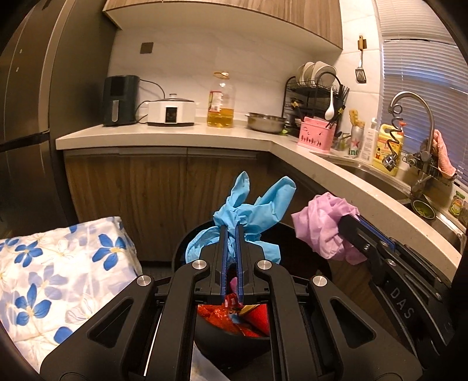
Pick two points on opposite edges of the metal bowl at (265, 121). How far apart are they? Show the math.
Physical size ≈ 23.3 cm
Edges: (247, 120), (284, 126)
Apparent size = √((284 - 247)² + (126 - 120)²) = 37 px
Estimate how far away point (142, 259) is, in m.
0.849
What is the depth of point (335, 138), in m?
0.895
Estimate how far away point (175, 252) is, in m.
0.214
